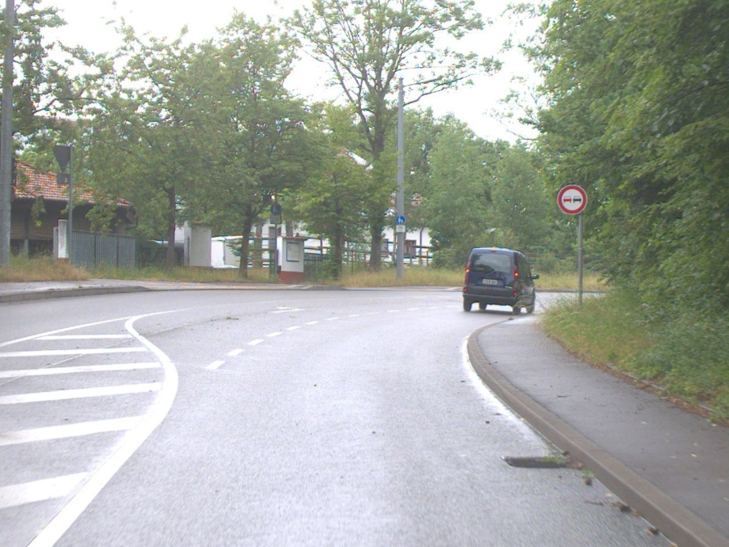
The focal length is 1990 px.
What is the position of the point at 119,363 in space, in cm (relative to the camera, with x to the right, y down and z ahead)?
(-280, 103, 2277)

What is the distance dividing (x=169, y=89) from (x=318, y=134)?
7.72 metres

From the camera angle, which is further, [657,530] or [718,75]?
[718,75]

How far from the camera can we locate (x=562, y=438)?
15.7 metres

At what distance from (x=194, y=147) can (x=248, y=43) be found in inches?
355

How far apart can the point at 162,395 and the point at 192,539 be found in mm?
8786

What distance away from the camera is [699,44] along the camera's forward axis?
16875mm

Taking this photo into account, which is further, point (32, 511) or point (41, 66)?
point (41, 66)

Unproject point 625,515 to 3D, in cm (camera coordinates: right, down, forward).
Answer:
(148, 137, 1129)

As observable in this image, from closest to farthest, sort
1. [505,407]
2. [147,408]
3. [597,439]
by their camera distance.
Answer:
[597,439] → [147,408] → [505,407]

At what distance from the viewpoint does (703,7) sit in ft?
53.3

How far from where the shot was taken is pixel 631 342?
23131 millimetres

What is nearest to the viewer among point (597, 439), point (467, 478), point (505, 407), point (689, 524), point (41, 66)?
point (689, 524)

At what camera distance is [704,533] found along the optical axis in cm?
996

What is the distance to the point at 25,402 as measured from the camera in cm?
1738

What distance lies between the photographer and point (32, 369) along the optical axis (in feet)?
70.2

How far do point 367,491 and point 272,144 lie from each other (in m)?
58.9

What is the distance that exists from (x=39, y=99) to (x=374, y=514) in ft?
135

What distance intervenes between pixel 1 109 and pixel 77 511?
34.7 meters

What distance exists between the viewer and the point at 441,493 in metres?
12.2

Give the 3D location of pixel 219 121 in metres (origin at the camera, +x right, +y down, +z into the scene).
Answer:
(-4.69, -4.89, 64.38)

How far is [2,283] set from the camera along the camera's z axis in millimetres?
42477
